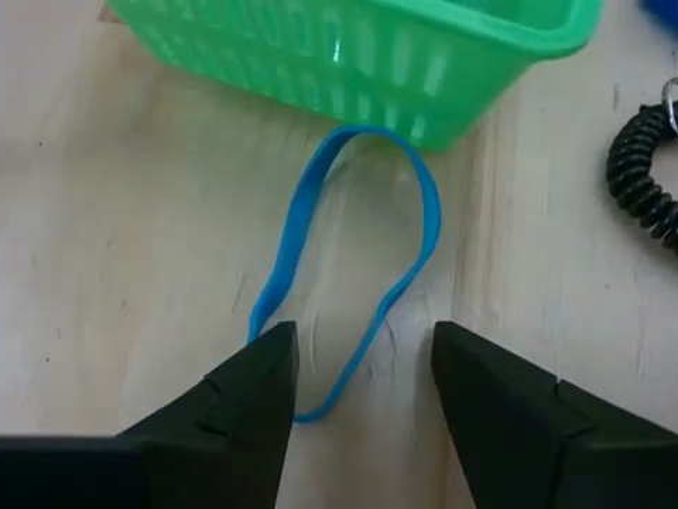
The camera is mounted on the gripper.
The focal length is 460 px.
What's the camera's distance to the green tray located at (x=365, y=57)? Measure in metres.
Answer:
0.090 metres
Check whether the point at (x=201, y=31) lies at a greater depth than the point at (x=557, y=433). Return a boolean.
Answer:
true
Quick one: depth of the point at (x=171, y=320)? Measure in metres.
Answer:
0.111 metres
Checking: how far is the point at (x=92, y=299) from my camera right now? Measure in metres.
Answer:
0.112 metres
Of the two, the point at (x=93, y=433) and the point at (x=328, y=149), which one is farther back?
Answer:
the point at (x=328, y=149)
